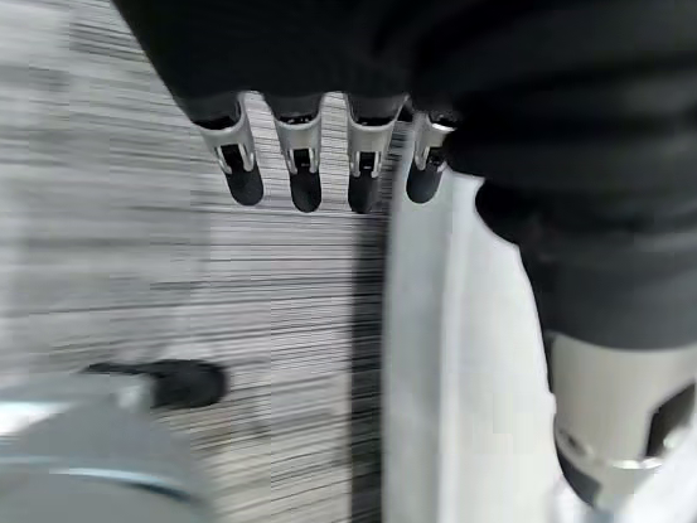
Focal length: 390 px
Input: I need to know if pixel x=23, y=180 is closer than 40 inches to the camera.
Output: yes
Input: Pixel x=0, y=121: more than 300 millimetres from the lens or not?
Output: yes
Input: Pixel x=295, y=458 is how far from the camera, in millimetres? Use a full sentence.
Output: The z-distance from the camera to pixel x=295, y=458 is 685 millimetres.
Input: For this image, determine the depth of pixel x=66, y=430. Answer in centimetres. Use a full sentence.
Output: Looking through the camera, pixel x=66, y=430 is about 15.4 centimetres away.
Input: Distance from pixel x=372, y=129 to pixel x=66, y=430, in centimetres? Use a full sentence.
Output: The distance from pixel x=66, y=430 to pixel x=372, y=129 is 16.4 centimetres.
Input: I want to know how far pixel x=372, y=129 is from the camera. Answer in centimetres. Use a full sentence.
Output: Pixel x=372, y=129 has a depth from the camera of 13.7 centimetres.
